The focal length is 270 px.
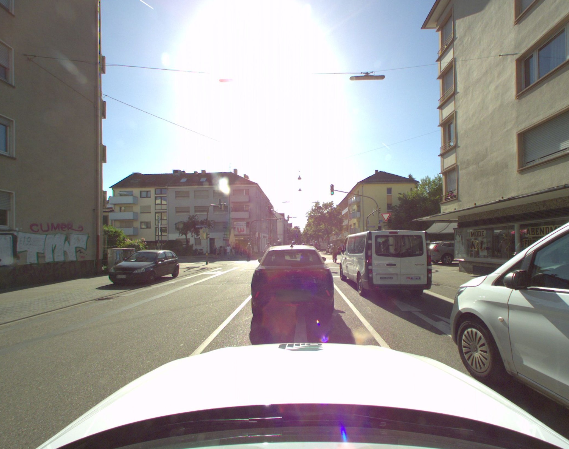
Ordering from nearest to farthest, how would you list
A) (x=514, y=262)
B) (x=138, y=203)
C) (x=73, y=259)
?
(x=514, y=262) → (x=73, y=259) → (x=138, y=203)

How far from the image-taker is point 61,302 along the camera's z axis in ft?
26.5

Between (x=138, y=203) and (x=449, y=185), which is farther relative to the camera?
(x=138, y=203)

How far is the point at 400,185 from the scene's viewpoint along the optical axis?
152ft

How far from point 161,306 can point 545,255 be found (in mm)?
7633

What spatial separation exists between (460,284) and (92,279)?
1528 cm

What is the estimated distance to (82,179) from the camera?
557 inches

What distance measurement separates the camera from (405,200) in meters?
39.4

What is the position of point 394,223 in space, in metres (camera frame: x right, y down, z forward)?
(16.91, -0.13, 40.07)

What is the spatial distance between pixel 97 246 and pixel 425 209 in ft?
125

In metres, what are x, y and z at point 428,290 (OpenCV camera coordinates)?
(3.89, 1.75, 6.89)

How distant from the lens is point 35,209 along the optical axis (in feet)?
38.1

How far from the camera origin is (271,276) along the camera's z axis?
5298 mm

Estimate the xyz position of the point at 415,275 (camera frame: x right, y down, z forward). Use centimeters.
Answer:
(361, 140, 707)

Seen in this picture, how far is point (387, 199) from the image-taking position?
152 ft

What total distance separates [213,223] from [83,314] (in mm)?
38773

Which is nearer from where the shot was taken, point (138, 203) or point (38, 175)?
point (38, 175)

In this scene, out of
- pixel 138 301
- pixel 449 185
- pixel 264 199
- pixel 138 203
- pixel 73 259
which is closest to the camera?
pixel 138 301

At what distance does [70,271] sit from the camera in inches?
517

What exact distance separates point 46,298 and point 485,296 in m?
11.3

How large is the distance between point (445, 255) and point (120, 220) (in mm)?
51374

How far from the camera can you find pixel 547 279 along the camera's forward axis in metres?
2.21

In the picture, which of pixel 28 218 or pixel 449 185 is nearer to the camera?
pixel 28 218
